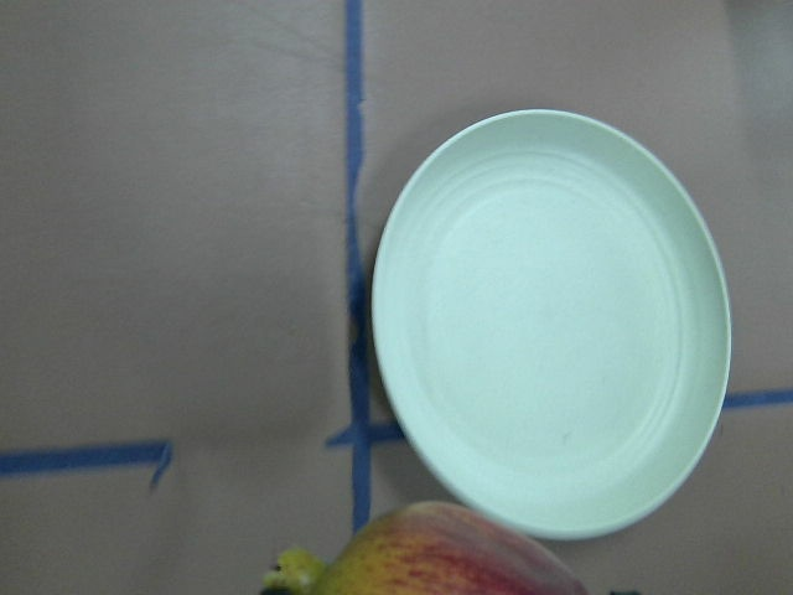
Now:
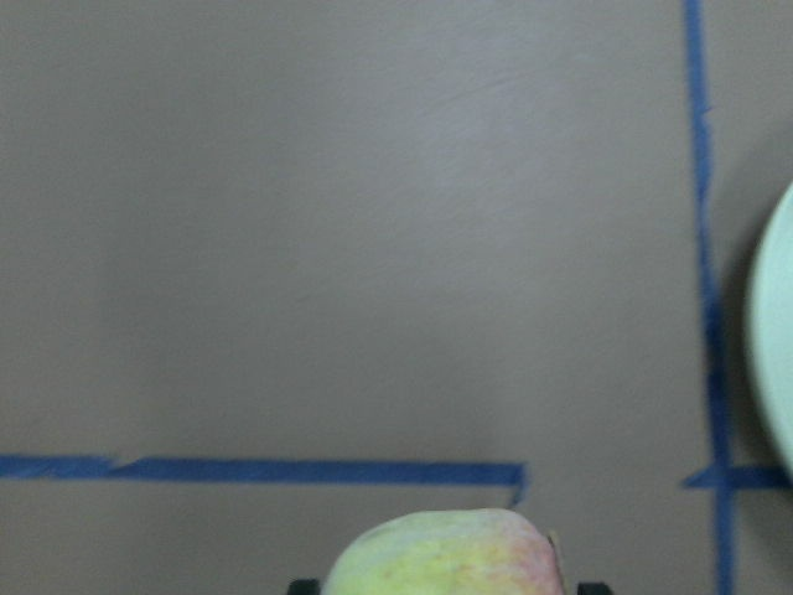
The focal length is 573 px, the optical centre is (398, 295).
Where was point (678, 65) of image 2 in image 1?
[338, 55]
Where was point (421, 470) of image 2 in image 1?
[58, 456]
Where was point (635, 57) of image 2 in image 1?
[296, 44]
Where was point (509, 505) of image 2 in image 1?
[154, 480]
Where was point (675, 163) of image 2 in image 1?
[331, 149]
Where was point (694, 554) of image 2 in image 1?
[332, 503]
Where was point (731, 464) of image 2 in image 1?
[369, 420]
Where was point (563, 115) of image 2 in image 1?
[221, 97]
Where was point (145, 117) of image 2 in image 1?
out of view
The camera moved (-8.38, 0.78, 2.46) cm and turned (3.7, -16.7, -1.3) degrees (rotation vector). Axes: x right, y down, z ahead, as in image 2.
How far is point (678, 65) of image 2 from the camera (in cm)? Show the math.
In image 1: (338, 55)
Lens distortion: small
Corrected for the turn = (338, 55) rotated by (-3.7, 16.7, 1.3) degrees = (511, 95)
Parallax in x = 511 - 678 = -167 px
Pixels from centre = 511 - 398 = 113 px
Depth = (focal length * move right - pixels from centre * move ahead) / parallax = (573 * (-8.38) - 113 * 2.46) / (-167) = (-4801.74 - 277.98) / (-167) = -5079.72 / (-167) = 30.4 cm
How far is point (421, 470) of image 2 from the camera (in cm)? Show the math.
In image 1: (58, 456)
Lens distortion: small
Corrected for the turn = (58, 456) rotated by (-3.7, 16.7, 1.3) degrees = (248, 470)
Parallax in x = 248 - 421 = -173 px
Pixels from centre = 248 - 398 = -150 px
Depth = (focal length * move right - pixels from centre * move ahead) / parallax = (573 * (-8.38) - (-150) * 2.46) / (-173) = (-4801.74 - (-369)) / (-173) = -4432.74 / (-173) = 25.6 cm
